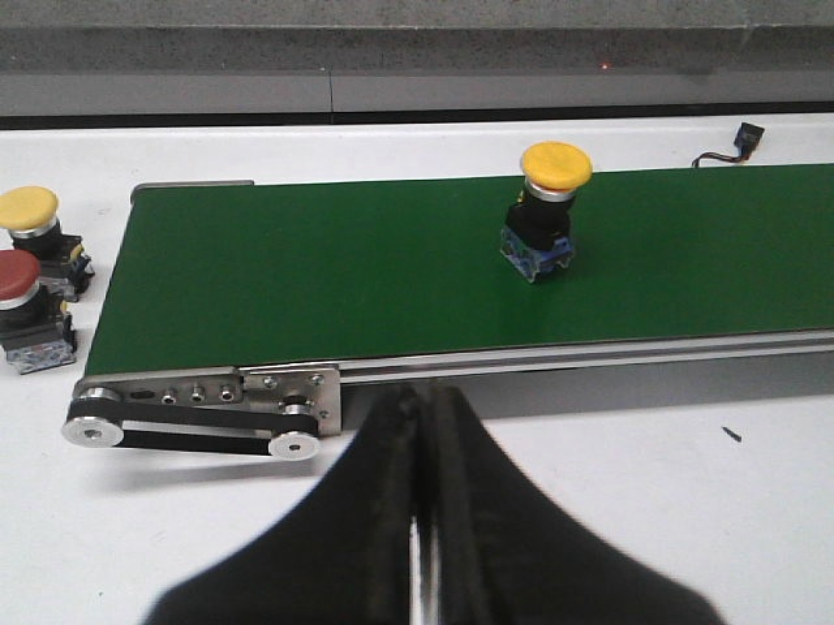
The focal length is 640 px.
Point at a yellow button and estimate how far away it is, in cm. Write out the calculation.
Location: (554, 166)
Edges: (521, 166), (590, 166)
Span in pixels = 590 - 521 = 69 px
Real span ≈ 3.7 cm
Depth = focal length * real span / span in pixels = 640 * 3.7 / 69 = 34.3 cm
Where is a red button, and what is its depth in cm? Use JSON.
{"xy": [18, 266], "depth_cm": 36.5}
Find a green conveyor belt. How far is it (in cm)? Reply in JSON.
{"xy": [345, 270], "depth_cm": 38.2}
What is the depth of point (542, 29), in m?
0.549
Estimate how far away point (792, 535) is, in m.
0.355
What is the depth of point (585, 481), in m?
0.372
